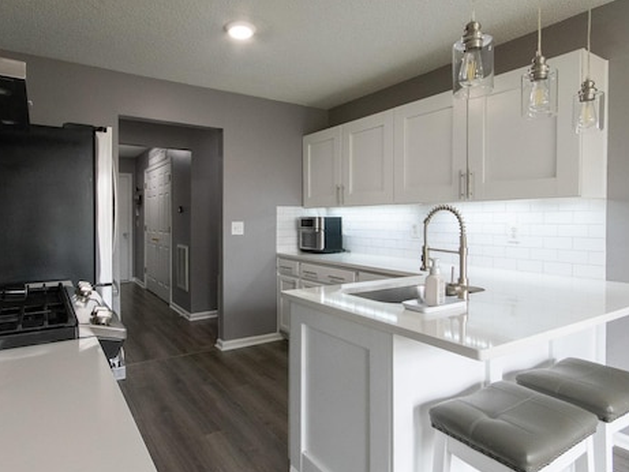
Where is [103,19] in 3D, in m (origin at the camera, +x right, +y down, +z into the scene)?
(-1.25, -1.28, 2.13)

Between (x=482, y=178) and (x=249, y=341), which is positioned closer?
(x=482, y=178)

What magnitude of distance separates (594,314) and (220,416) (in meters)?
2.02

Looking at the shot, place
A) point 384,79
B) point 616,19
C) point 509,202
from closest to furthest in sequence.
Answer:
point 616,19 → point 509,202 → point 384,79

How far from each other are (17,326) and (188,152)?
3906mm

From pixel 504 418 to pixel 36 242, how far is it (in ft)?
6.91

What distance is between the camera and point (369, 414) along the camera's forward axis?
141 centimetres

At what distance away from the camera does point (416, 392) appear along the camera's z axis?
1.39 metres

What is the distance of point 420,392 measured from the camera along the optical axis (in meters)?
1.41

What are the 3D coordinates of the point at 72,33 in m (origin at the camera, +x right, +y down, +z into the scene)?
(-1.53, -1.28, 2.26)

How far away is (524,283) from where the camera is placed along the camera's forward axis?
2.27 metres

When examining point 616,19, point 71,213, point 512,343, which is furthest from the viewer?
point 616,19

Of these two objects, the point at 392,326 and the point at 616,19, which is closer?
the point at 392,326

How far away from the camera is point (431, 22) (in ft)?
7.88

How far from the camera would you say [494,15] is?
7.78ft

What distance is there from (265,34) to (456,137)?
4.71ft

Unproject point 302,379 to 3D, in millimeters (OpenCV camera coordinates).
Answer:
(-62, 622, 1707)

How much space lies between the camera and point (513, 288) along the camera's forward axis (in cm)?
207

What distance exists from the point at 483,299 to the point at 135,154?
6.70m

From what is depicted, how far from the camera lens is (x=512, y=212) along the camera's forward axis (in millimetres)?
2766

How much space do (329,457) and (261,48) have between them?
247 centimetres

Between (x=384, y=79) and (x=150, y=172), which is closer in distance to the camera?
(x=384, y=79)

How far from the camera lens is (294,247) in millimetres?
4086
